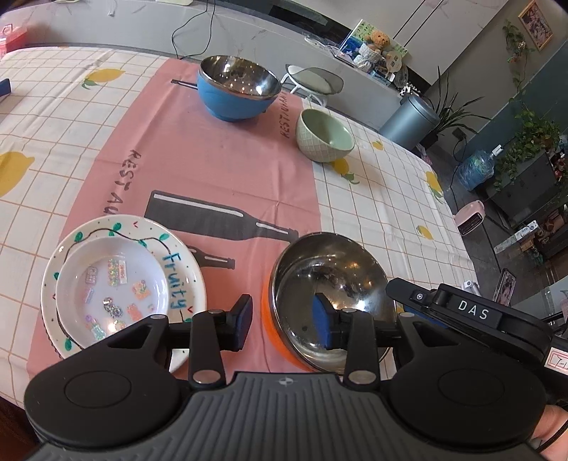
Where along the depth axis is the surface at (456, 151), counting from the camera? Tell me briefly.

Relative to the camera, the surface at (456, 151) sits at a depth of 199.8 centimetres.

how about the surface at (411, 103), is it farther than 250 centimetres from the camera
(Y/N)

N

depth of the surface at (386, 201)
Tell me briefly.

In this image, the depth of the surface at (386, 201) is roughly 43.7 centimetres.

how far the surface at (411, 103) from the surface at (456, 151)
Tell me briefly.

The straight-line distance between the surface at (411, 103) and the surface at (456, 151) is 113.7 centimetres.

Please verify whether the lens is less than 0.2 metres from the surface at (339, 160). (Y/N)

N

